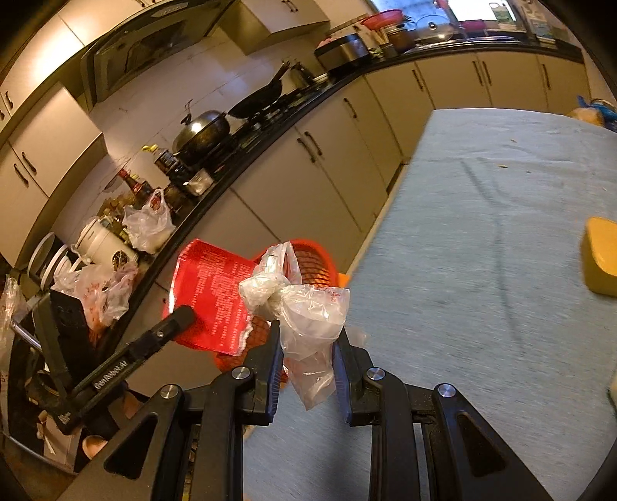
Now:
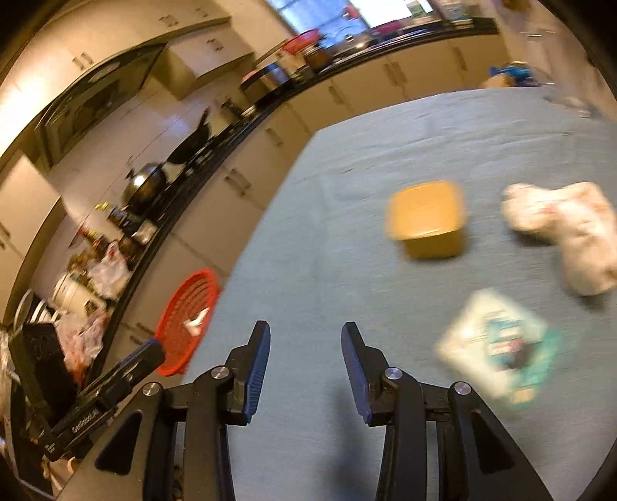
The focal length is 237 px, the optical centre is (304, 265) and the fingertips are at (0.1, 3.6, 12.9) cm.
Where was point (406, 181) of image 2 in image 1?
[567, 202]
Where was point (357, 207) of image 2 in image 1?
[527, 214]
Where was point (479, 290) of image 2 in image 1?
out of view
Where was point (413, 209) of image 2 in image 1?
[609, 243]
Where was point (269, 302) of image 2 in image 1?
[431, 301]
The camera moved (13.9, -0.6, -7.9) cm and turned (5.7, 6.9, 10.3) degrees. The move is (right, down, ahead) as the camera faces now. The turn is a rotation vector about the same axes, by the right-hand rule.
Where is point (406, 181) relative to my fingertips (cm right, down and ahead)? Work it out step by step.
In image 1: (567, 202)
Lens distortion: too large to triangulate
Depth by eye ~ 24.8 cm
Right of the camera ~ 12.1 cm
Down from the camera ~ -9.9 cm
Offset = (right, down, depth) - fingertips = (12.1, -9.9, 24.8) - (0.1, 3.6, 12.9) = (12.0, -13.5, 11.9) cm
Would closing now pinch that exact spot? no
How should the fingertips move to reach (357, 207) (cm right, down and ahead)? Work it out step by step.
In image 1: (527, 214)
Lens distortion: too large to triangulate
Depth by eye ~ 27.1 cm
Right of the camera ~ 6.4 cm
Down from the camera ~ -6.9 cm
Offset = (right, down, depth) - fingertips = (6.4, -6.9, 27.1) - (0.1, 3.6, 12.9) = (6.3, -10.5, 14.2) cm
Would closing now pinch that exact spot? no
